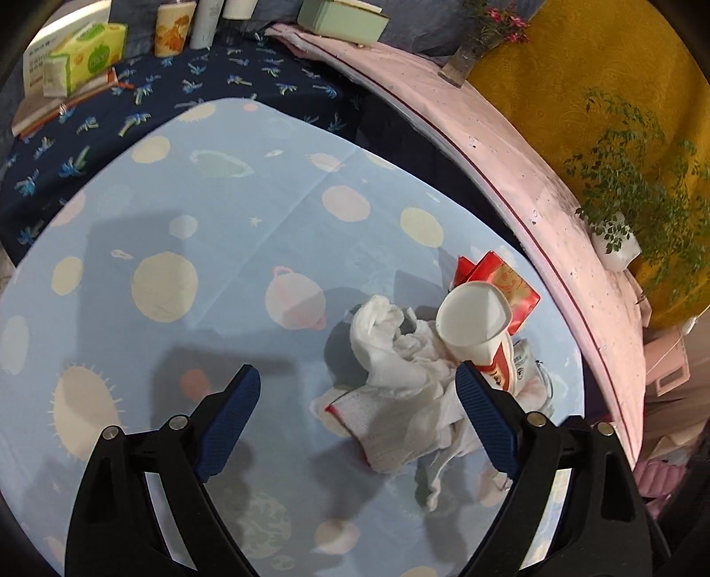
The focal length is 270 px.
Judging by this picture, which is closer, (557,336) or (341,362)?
(341,362)

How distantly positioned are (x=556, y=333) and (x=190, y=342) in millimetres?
416

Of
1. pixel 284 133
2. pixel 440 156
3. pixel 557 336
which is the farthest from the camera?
pixel 440 156

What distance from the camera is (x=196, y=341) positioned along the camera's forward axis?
5.62 inches

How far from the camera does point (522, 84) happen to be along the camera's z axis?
0.63 meters

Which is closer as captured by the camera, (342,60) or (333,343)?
(333,343)

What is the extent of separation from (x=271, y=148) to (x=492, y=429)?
0.29 metres

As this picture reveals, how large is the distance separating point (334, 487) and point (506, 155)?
0.62 meters

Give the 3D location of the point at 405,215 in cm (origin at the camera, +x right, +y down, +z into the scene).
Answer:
(5.0, -7.3, 26.6)

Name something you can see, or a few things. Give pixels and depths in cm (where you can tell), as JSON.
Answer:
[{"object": "red packet", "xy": [506, 280], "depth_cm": 22.7}, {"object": "tissue box", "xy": [84, 58]}, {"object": "light blue spotted table", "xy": [178, 249], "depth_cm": 16.3}]

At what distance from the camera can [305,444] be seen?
0.457ft

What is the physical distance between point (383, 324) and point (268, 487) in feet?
0.41

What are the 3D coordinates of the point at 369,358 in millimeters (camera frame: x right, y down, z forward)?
(8, 39, 149)

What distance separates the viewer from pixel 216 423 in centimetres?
6.9

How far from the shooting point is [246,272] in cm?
17.7

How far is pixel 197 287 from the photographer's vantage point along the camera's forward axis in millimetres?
158

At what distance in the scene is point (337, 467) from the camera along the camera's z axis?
0.14 metres

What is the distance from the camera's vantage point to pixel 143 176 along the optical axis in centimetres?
17.5
